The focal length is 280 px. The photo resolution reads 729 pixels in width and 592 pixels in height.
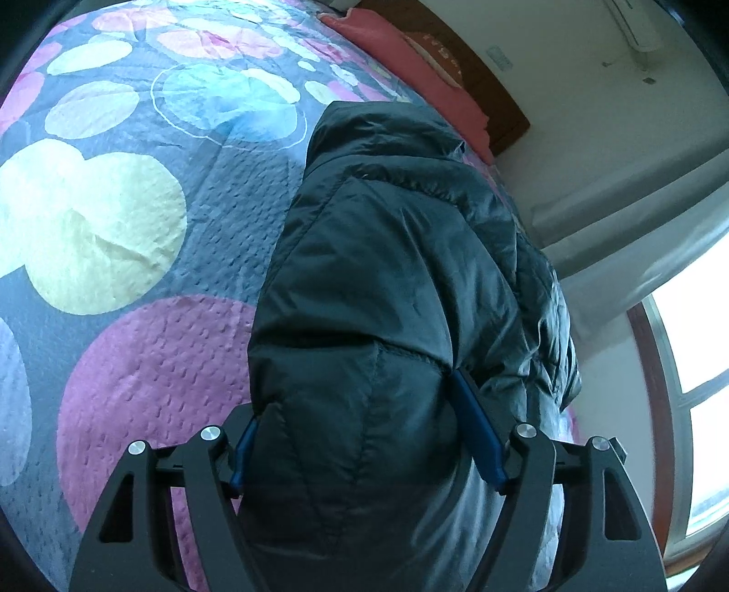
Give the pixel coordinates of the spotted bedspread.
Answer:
(127, 218)

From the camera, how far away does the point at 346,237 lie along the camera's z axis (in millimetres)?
102

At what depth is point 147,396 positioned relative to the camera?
0.084 metres

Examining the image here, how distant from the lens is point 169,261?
11.1 cm

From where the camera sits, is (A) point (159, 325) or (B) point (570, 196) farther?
(B) point (570, 196)

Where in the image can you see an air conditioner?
(638, 22)

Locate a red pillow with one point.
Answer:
[410,54]

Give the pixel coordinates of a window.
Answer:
(697, 355)

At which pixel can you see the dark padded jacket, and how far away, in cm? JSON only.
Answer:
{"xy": [391, 283], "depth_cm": 9.7}

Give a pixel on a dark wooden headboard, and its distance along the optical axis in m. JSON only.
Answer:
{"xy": [496, 95], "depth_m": 1.106}

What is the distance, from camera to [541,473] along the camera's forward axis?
0.050 metres

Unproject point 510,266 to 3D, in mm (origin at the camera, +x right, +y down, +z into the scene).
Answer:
(74, -20, 129)

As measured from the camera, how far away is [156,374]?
91mm

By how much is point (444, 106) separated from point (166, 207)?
3.781ft

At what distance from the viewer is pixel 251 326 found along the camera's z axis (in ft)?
0.437

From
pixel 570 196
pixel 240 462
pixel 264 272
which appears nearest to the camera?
pixel 240 462

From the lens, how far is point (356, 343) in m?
0.088

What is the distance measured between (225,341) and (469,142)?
1.210 metres

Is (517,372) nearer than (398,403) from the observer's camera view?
No

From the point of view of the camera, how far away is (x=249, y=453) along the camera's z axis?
69 millimetres

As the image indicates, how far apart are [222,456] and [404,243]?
97 mm

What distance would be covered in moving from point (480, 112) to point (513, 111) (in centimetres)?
34.3

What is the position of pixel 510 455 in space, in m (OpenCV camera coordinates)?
(0.041, 0.043, 0.063)
